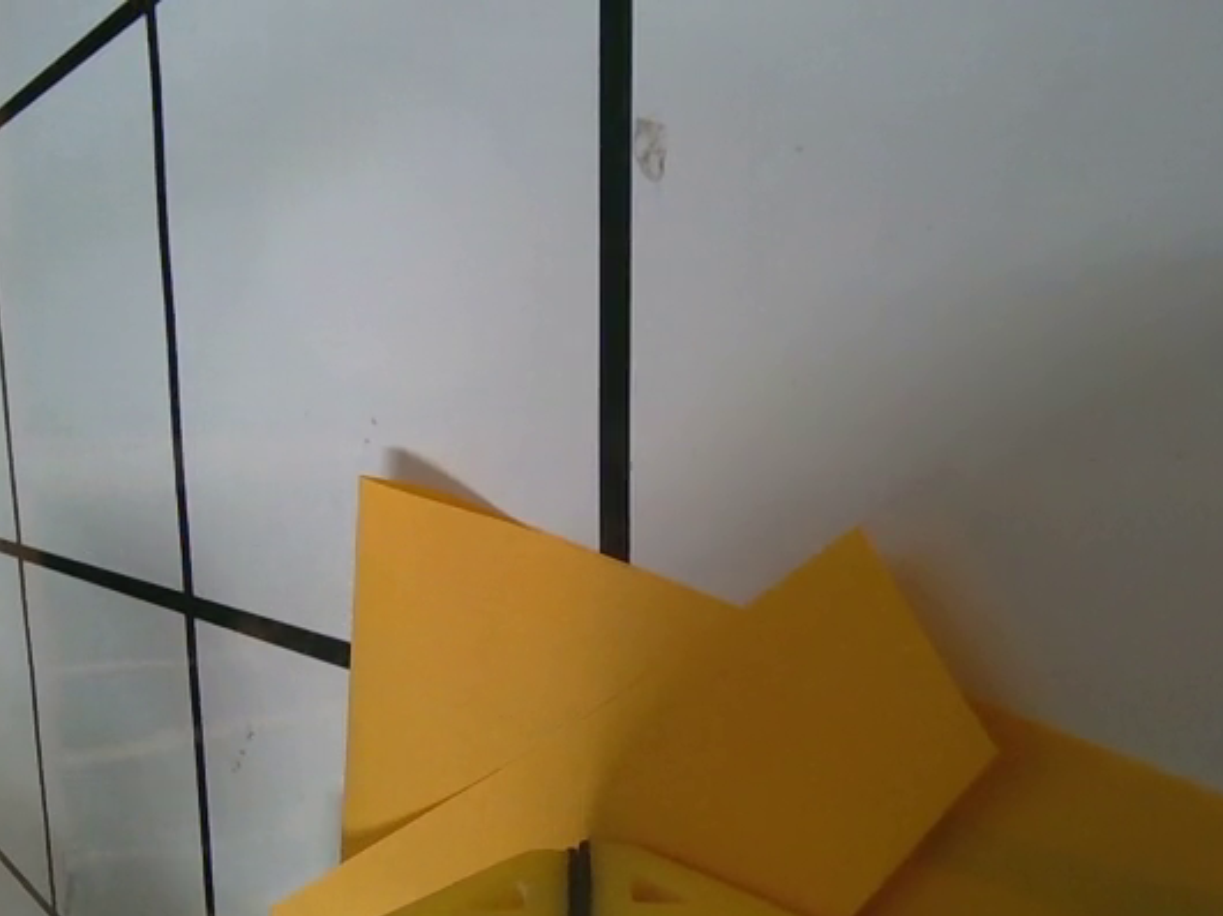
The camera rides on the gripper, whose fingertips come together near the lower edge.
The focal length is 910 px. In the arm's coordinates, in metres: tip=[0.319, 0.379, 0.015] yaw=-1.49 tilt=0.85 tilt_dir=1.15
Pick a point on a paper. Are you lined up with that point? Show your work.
Paper: pixel (1094, 901)
Spot straight below the gripper: (606, 888)
Offset right in the image ≈ 0.045 m
Offset up in the image ≈ 0.013 m
Image right, in the arm's axes = (cos(yaw), sin(yaw)) = (cos(-1.49), sin(-1.49)) = (0.081, -0.997)
Image up, in the arm's axes = (-sin(yaw), cos(yaw)) = (0.997, 0.081)
Move = offset right * image right + offset up * image up = 0.045 * (0.081, -0.997) + 0.013 * (0.997, 0.081) = (0.017, -0.044) m
Goal = tip + move = (0.319, 0.379) + (0.017, -0.044) = (0.336, 0.335) m
Distance to move = sqrt(0.017^2 + (-0.044)^2) = 0.047 m
Lined up (within 0.02 m)? 0.047 >= 0.02, so no
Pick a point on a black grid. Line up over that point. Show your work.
Black grid: pixel (612, 409)
Spot straight below the gripper: (606, 888)
Offset right in the image ≈ 0.003 m
Offset up in the image ≈ 0.049 m
Image right, in the arm's axes = (cos(yaw), sin(yaw)) = (cos(-1.49), sin(-1.49)) = (0.081, -0.997)
Image up, in the arm's axes = (-sin(yaw), cos(yaw)) = (0.997, 0.081)
Move = offset right * image right + offset up * image up = 0.003 * (0.081, -0.997) + 0.049 * (0.997, 0.081) = (0.049, 0.001) m
Goal = tip + move = (0.319, 0.379) + (0.049, 0.001) = (0.368, 0.380) m
Distance to move = sqrt(0.049^2 + 0.001^2) = 0.049 m
Lined up to begin with (within 0.02 m)? 0.049 >= 0.02, so no
